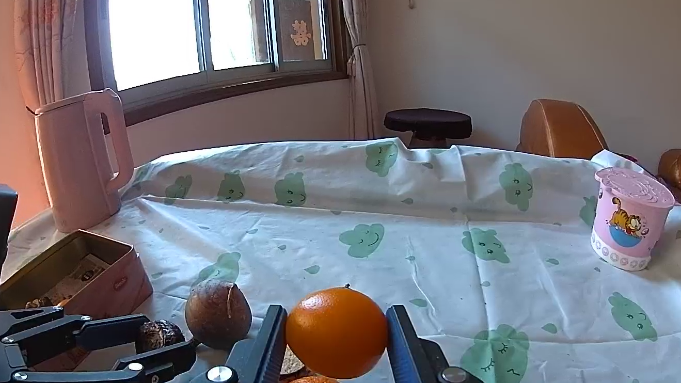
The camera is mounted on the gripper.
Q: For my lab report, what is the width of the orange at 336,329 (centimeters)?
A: 3.6 cm.
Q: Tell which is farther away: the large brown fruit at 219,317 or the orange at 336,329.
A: The large brown fruit.
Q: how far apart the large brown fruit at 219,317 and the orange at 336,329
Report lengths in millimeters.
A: 109 mm.
